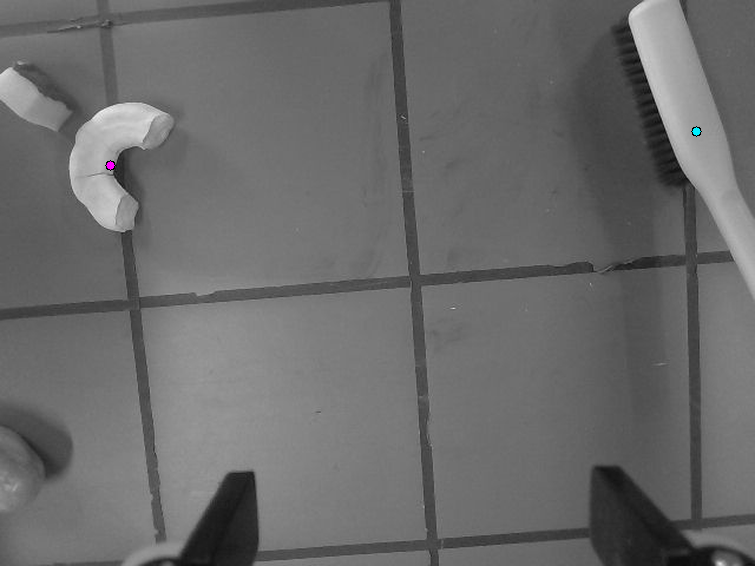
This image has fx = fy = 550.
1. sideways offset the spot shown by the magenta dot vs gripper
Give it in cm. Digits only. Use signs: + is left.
23.5
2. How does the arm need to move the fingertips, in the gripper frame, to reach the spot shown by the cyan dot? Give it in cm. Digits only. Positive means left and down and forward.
(-22.5, -14.9, 26.3)
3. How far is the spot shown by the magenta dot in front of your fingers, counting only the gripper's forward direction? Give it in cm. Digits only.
30.1
